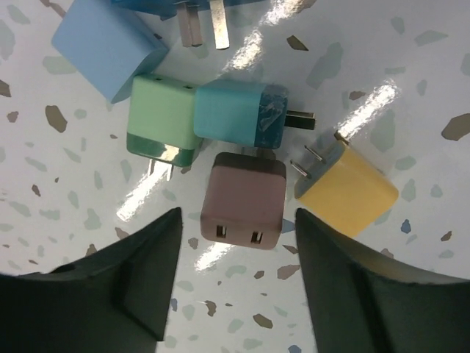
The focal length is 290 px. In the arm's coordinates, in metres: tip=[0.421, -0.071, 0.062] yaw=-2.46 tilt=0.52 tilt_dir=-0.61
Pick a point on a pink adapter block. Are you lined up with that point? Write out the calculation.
Pink adapter block: pixel (242, 212)
Spot straight below the gripper: (238, 215)
Error right in the image ≈ 0.004 m
Error up in the image ≈ 0.006 m
Image right, in the arm's axes = (cos(yaw), sin(yaw)) = (cos(-2.46), sin(-2.46)) = (-0.777, -0.630)
Image up, in the arm's axes = (-sin(yaw), cos(yaw)) = (0.630, -0.777)
Move = error right · image right + error up · image up = 0.004 · (-0.777, -0.630) + 0.006 · (0.630, -0.777) = (0.001, -0.007) m
New position = tip + move = (0.421, -0.071) + (0.001, -0.007) = (0.422, -0.078) m
Length of the move = √(0.001² + (-0.007)²) = 0.007 m
Lined up (within 0.02 m)? 0.007 < 0.02, so yes
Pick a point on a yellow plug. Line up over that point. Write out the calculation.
Yellow plug: pixel (346, 193)
Spot straight below the gripper: (238, 215)
Error right in the image ≈ 0.058 m
Error up in the image ≈ 0.006 m
Image right, in the arm's axes = (cos(yaw), sin(yaw)) = (cos(-2.46), sin(-2.46)) = (-0.777, -0.630)
Image up, in the arm's axes = (-sin(yaw), cos(yaw)) = (0.630, -0.777)
Move = error right · image right + error up · image up = 0.058 · (-0.777, -0.630) + 0.006 · (0.630, -0.777) = (-0.041, -0.041) m
New position = tip + move = (0.421, -0.071) + (-0.041, -0.041) = (0.380, -0.112) m
Length of the move = √((-0.041)² + (-0.041)²) = 0.058 m
Lined up before moving (within 0.02 m)? 0.058 ≥ 0.02, so no
